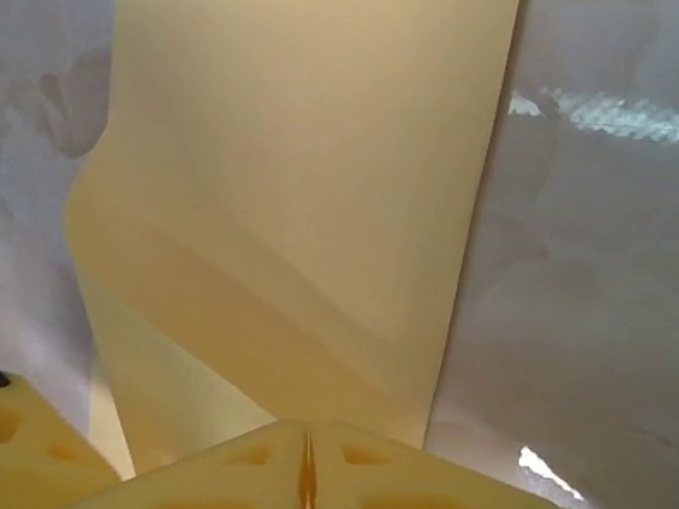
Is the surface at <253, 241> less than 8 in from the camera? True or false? True
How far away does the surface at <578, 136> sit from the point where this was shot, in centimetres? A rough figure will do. 9
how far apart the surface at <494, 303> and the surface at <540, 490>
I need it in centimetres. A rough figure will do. 3
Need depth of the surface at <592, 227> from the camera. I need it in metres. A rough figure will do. 0.09
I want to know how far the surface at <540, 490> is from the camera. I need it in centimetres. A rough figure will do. 10
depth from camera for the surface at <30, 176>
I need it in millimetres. 180
